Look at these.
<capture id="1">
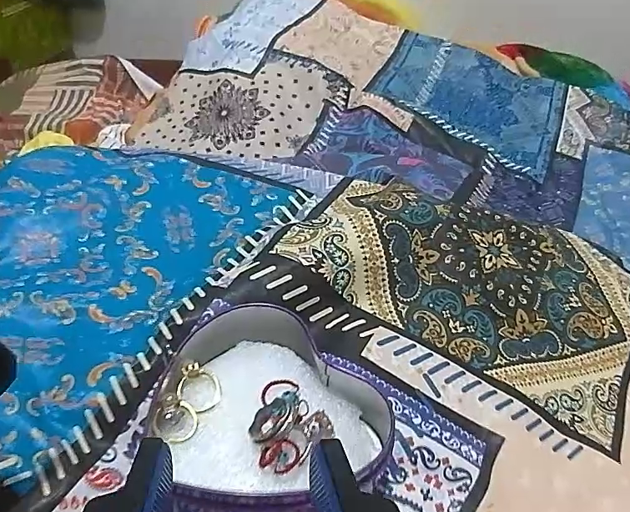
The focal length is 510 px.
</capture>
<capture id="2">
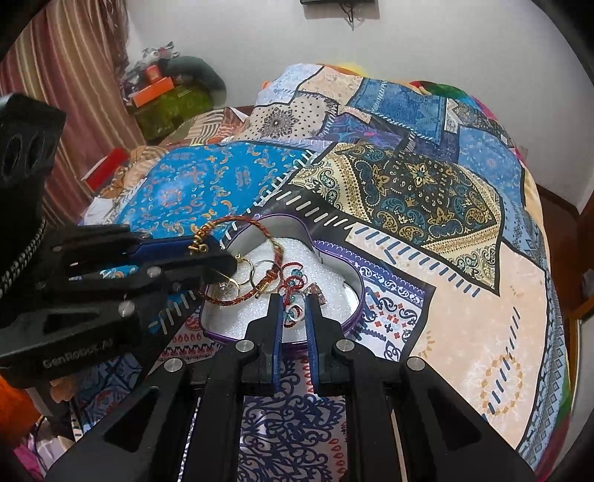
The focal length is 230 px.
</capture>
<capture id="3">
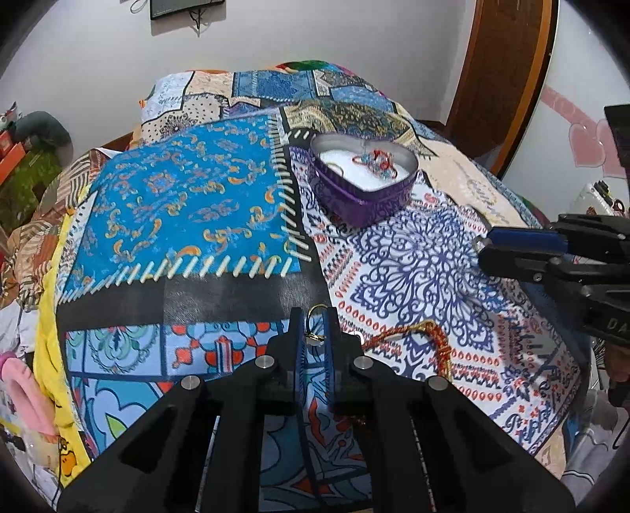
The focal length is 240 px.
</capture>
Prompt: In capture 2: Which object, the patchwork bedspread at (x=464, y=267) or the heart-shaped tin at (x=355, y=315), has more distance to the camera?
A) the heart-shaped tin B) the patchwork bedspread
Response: B

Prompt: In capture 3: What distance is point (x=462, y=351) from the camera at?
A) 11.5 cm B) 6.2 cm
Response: A

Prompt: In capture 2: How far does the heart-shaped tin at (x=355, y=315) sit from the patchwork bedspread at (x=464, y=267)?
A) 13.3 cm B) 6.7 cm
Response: A

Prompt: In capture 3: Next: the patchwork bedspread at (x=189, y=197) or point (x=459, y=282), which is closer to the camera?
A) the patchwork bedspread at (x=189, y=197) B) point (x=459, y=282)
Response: B

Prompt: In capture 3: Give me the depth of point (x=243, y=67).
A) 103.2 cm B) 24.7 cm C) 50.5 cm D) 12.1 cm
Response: A

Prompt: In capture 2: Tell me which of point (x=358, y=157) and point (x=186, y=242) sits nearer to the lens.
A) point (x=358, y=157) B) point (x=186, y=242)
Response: B

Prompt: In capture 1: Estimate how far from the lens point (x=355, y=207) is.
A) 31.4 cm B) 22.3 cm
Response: A

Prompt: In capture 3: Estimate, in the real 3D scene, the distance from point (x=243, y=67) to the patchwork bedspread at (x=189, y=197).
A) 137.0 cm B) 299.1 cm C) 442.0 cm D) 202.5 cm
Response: A

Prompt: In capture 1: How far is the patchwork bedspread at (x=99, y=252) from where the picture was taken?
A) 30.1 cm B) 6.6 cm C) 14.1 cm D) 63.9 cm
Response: A

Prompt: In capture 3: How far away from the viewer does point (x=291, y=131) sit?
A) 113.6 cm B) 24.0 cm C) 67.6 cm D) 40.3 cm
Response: B

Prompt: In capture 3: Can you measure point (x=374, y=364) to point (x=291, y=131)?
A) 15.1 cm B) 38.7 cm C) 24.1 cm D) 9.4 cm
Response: C

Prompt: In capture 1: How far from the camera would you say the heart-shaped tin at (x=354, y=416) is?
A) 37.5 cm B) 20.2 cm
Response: B

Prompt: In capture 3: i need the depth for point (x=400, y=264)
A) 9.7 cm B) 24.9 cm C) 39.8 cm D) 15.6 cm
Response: D

